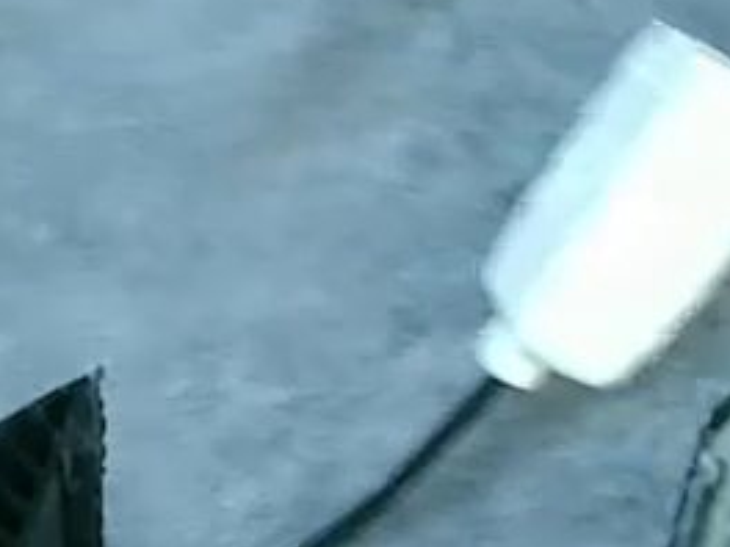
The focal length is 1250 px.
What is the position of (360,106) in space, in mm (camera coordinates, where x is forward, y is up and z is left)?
(199, 26, 1)

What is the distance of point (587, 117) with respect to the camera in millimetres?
200

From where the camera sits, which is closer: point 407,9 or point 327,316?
point 407,9

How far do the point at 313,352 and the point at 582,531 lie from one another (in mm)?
62

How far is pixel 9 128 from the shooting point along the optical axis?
0.641ft

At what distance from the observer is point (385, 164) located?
0.667ft

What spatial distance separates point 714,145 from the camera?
18.6cm

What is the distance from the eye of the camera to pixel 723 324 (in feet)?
0.725

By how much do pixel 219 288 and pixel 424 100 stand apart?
0.046m

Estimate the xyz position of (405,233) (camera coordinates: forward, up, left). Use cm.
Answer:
(20.9, 0.7, -0.6)

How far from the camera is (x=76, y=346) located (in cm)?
21.4

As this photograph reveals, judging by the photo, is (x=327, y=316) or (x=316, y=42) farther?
(x=327, y=316)

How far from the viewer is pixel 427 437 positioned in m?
0.227

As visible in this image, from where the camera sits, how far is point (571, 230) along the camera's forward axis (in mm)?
193

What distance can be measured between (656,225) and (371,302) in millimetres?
49

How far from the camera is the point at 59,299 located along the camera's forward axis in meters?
0.210

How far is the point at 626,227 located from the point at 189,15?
0.072 m

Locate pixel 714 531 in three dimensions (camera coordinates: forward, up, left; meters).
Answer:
(0.110, -0.021, -0.028)

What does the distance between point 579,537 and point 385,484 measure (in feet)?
0.122
